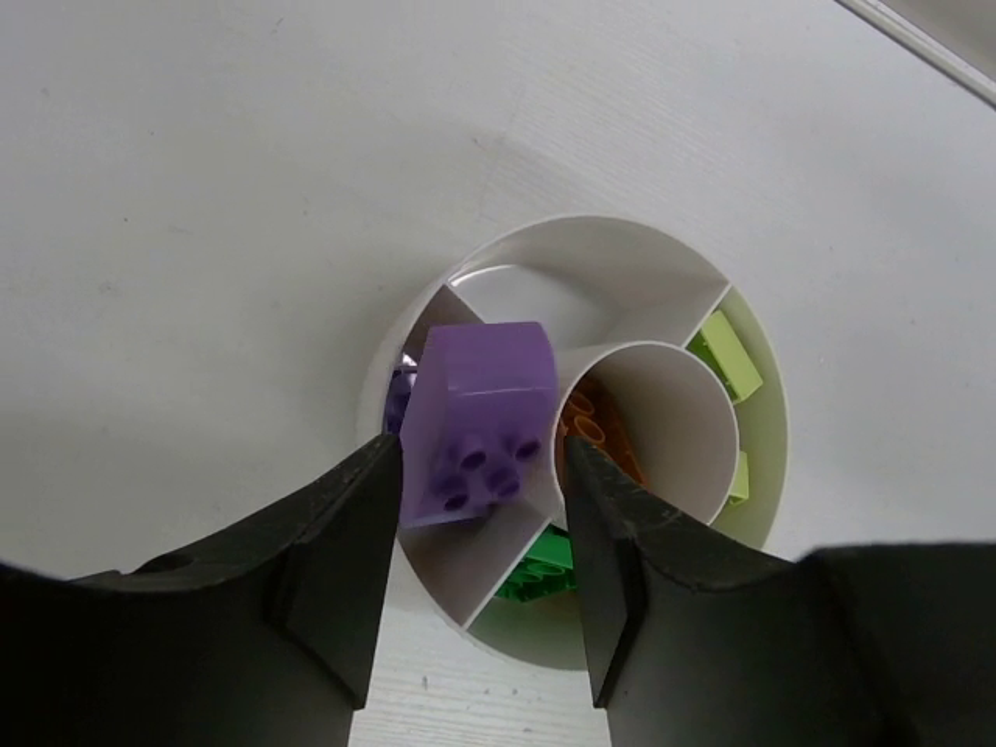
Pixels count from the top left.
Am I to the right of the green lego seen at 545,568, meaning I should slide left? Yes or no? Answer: no
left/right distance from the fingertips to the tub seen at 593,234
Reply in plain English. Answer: The arm's lateral step to align the jaws with the tub seen at 593,234 is 3.7 cm to the right.
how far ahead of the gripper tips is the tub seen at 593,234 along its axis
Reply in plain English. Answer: The approach depth from the fingertips to the tub seen at 593,234 is about 8.6 cm.
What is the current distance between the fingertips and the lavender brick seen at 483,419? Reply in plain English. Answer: The lavender brick seen at 483,419 lies roughly 0.7 cm from the fingertips.
